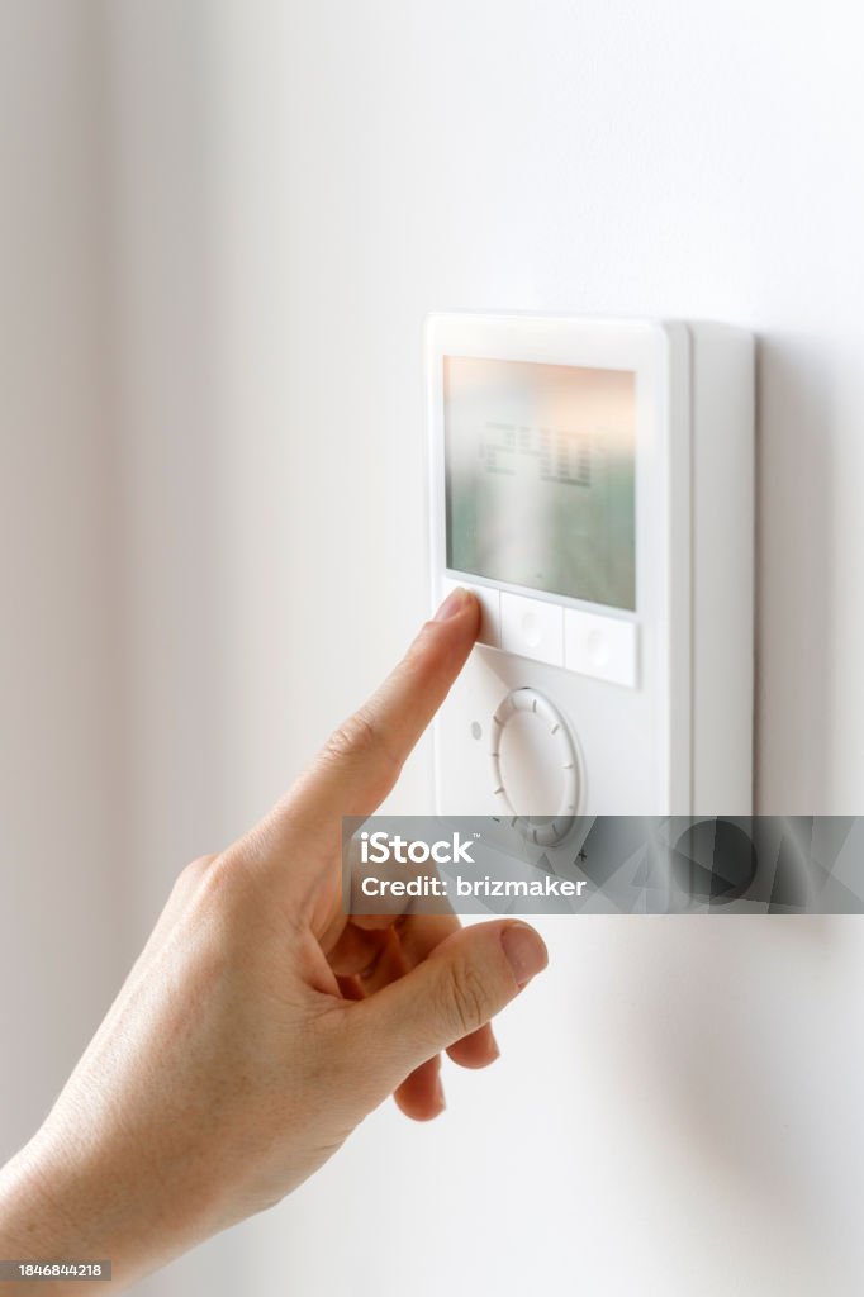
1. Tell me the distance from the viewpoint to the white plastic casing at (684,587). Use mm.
469 mm.
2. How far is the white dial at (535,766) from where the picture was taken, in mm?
517 mm.
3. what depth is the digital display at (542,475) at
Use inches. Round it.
19 in.
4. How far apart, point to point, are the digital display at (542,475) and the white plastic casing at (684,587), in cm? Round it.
5 cm.
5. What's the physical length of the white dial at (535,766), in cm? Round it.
4 cm.
